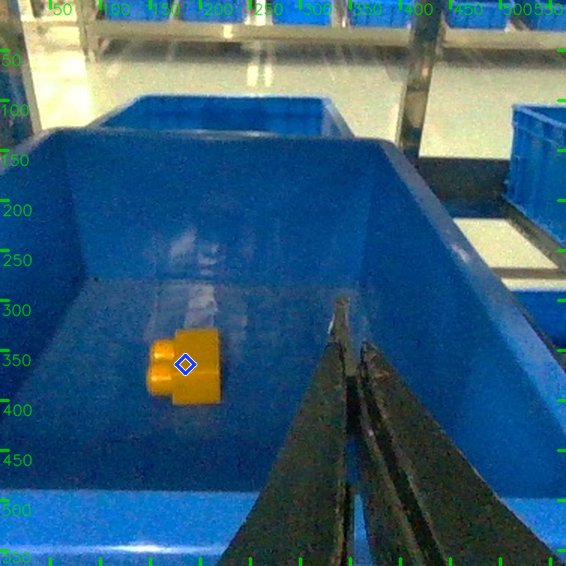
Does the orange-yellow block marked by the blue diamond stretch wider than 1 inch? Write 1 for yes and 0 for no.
1
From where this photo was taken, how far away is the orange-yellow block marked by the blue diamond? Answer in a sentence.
In this image, the depth of the orange-yellow block marked by the blue diamond is roughly 19.1 inches.
